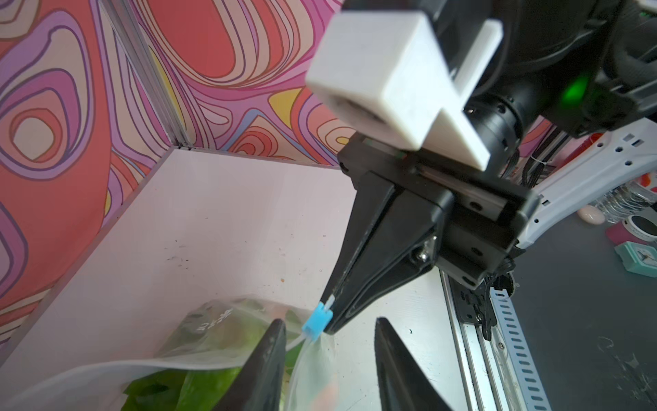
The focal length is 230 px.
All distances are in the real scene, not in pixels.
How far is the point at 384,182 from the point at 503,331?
477 mm

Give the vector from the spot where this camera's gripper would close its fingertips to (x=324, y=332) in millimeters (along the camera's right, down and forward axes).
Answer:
(-2, 12, 23)

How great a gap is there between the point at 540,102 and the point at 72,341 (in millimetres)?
650

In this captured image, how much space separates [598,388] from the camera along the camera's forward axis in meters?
0.38

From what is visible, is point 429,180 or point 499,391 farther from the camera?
point 499,391

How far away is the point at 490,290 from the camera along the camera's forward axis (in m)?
0.47

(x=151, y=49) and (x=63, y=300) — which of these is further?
(x=151, y=49)

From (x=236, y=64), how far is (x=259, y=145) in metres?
0.22

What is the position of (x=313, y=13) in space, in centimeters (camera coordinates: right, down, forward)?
(-3.2, -34.4, 45.0)

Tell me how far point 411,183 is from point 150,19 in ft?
2.22

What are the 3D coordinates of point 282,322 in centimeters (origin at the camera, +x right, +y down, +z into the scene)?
(-2.0, 4.7, 9.6)

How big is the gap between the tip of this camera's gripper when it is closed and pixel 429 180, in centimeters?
8.5

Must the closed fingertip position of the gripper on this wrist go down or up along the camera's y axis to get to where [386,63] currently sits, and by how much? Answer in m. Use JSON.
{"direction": "up", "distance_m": 0.081}

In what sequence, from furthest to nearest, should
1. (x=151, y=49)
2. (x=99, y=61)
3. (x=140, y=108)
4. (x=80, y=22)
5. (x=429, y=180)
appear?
(x=140, y=108) → (x=151, y=49) → (x=99, y=61) → (x=80, y=22) → (x=429, y=180)

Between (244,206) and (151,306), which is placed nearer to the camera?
(151,306)

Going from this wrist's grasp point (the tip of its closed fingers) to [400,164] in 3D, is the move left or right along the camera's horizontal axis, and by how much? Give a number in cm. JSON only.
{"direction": "right", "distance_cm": 3.9}

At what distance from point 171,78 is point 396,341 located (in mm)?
738

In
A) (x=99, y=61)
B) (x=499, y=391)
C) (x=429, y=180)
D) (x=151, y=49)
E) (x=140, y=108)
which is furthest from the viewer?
(x=140, y=108)

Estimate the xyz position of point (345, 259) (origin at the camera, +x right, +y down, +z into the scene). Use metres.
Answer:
(0.008, 0.028, 0.120)

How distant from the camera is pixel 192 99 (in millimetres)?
615

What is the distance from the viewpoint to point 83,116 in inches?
17.84

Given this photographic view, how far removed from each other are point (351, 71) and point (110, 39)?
69.9 centimetres

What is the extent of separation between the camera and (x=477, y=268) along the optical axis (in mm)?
131

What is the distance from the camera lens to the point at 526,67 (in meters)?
0.12

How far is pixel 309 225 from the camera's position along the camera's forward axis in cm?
53.0

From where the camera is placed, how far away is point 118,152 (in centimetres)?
53.0

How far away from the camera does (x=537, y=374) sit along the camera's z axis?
384mm
